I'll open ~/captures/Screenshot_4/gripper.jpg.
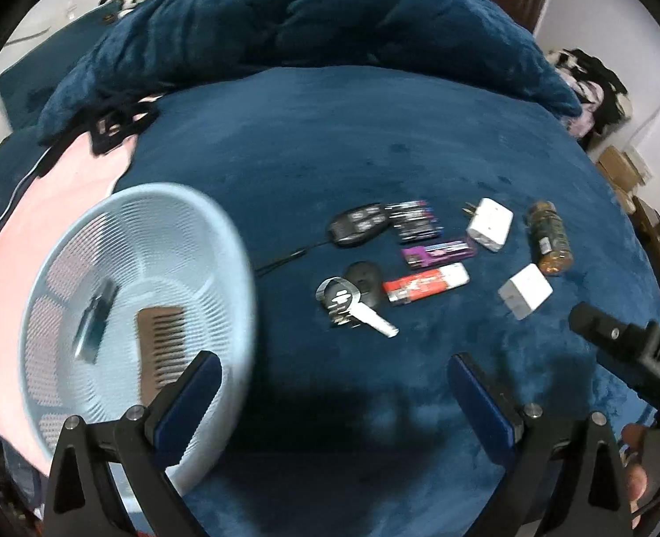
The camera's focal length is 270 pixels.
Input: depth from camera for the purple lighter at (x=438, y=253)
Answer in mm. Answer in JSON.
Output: {"answer_mm": 244}
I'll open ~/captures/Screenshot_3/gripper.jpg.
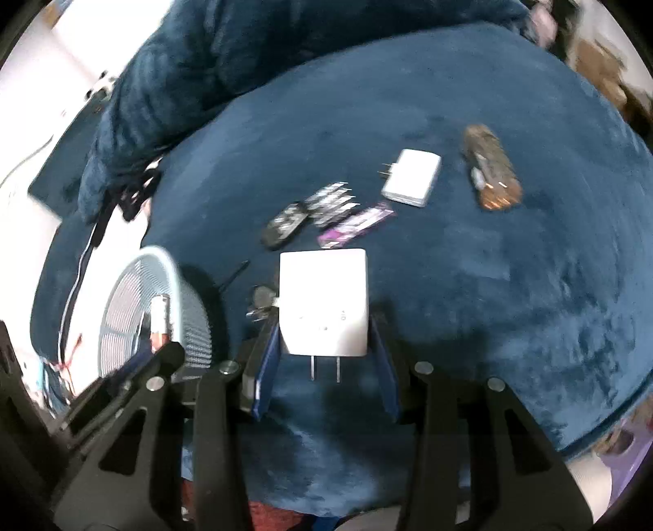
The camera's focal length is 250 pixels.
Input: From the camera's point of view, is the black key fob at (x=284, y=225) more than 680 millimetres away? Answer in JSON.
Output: {"answer": false}
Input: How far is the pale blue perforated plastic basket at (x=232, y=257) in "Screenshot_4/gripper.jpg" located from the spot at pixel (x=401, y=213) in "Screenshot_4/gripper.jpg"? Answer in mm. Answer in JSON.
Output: {"answer_mm": 178}
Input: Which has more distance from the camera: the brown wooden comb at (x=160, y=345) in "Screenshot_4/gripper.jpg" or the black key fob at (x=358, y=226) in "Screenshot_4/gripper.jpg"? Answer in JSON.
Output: {"answer": "black key fob"}
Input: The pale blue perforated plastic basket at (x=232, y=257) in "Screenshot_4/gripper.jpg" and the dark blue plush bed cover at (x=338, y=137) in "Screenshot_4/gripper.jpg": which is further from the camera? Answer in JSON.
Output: {"answer": "dark blue plush bed cover"}
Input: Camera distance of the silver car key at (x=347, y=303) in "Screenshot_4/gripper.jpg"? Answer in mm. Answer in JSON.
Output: {"answer_mm": 212}
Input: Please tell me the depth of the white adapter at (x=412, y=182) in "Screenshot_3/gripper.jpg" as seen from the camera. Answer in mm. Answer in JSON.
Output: {"answer_mm": 227}
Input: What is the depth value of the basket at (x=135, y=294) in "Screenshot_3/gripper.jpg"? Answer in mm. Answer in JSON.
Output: {"answer_mm": 311}
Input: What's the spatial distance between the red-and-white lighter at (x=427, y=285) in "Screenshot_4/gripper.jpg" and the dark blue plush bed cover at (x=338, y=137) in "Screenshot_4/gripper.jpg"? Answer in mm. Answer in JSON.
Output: {"answer_mm": 240}
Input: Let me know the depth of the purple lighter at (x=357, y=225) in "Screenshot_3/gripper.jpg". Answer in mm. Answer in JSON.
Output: {"answer_mm": 244}
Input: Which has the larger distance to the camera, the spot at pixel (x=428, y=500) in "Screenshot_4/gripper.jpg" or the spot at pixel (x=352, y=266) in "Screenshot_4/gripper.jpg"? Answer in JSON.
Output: {"answer": "spot at pixel (x=352, y=266) in \"Screenshot_4/gripper.jpg\""}
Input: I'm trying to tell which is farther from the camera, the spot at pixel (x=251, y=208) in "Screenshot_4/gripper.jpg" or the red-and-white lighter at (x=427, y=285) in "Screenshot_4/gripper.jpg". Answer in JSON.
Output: {"answer": "spot at pixel (x=251, y=208) in \"Screenshot_4/gripper.jpg\""}
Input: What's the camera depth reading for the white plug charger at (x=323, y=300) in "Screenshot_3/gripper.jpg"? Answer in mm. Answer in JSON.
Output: {"answer_mm": 105}
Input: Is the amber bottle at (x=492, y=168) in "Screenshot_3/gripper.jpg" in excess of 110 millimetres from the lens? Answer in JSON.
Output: {"answer": true}
